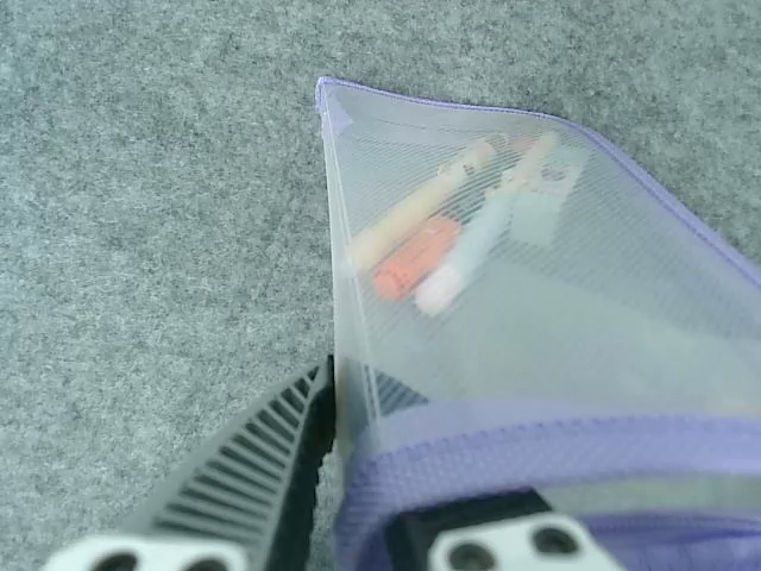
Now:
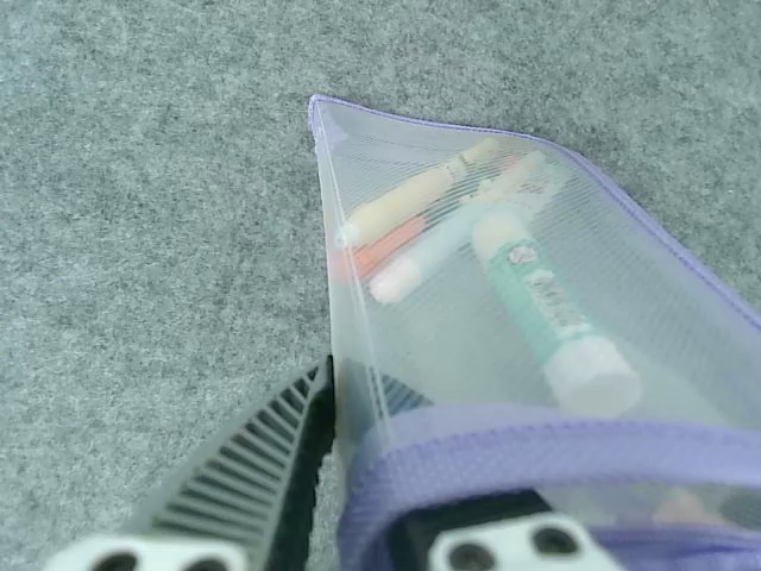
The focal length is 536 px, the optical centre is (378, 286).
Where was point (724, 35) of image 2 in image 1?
out of view
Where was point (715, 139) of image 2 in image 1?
out of view
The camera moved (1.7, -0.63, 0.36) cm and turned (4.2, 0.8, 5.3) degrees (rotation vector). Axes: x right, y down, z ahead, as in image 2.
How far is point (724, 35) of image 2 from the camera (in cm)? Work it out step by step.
Same point in image 1: out of view, so can't triangulate
Depth ≈ 29.0 cm
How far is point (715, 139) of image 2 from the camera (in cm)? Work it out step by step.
Same point in image 1: out of view, so can't triangulate
Depth ≈ 28.6 cm
